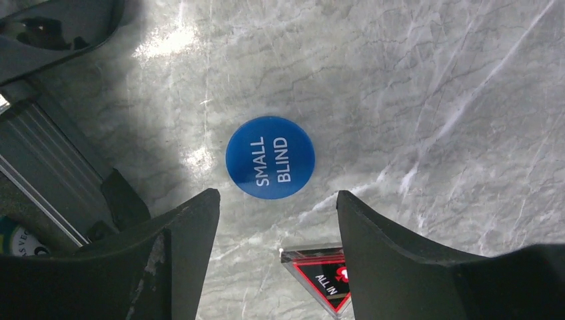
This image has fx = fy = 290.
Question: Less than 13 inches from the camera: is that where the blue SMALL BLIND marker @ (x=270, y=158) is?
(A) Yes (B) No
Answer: (A) Yes

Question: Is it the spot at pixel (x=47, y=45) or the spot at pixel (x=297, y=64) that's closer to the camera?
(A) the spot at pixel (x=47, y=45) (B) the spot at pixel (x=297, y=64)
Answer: (A) the spot at pixel (x=47, y=45)

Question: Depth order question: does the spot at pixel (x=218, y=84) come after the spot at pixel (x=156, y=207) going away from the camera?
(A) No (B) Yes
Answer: (A) No

